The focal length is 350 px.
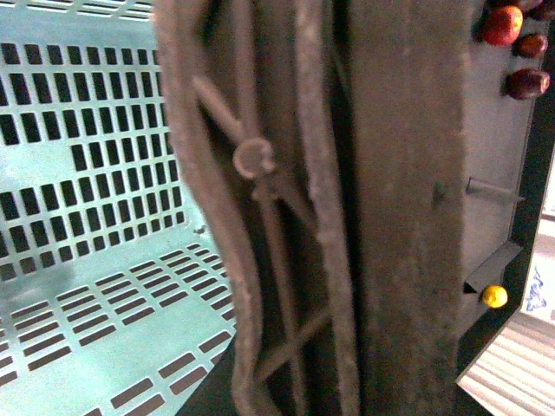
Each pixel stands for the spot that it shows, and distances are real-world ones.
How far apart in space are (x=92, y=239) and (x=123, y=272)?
0.126ft

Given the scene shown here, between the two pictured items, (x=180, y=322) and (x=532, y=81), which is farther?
(x=532, y=81)

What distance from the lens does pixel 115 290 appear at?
28.0cm

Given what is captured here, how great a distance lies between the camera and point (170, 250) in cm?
32.9

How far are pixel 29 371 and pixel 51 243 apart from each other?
0.305 feet

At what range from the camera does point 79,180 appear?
273 mm

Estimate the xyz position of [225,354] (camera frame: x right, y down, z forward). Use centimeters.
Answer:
(-1.0, 2.7, 6.6)

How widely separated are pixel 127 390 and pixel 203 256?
0.13m

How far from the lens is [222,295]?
0.27 metres

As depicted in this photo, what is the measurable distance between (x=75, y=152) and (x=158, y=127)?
7.4cm

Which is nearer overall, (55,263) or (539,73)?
(55,263)

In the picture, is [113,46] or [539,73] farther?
[539,73]

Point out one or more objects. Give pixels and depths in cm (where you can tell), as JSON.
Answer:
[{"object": "handles", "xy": [303, 217]}, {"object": "basket floor", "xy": [88, 261], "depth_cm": 28.3}]

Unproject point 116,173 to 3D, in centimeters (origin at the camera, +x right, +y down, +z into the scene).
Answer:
(-13.6, -3.3, 29.3)

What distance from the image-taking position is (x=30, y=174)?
0.25m

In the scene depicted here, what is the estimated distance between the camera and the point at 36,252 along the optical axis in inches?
10.34

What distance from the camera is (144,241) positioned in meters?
0.32

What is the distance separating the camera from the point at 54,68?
0.24 m
